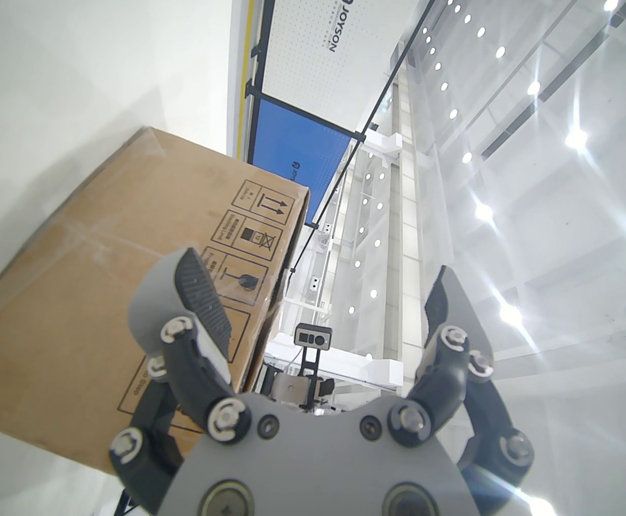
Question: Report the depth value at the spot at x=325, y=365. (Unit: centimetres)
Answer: 572.2

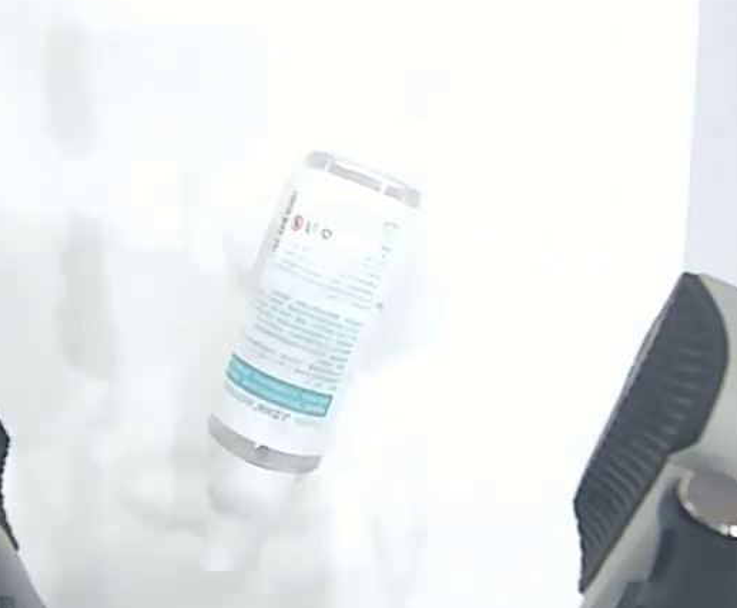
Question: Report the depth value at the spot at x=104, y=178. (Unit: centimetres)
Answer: 23.0

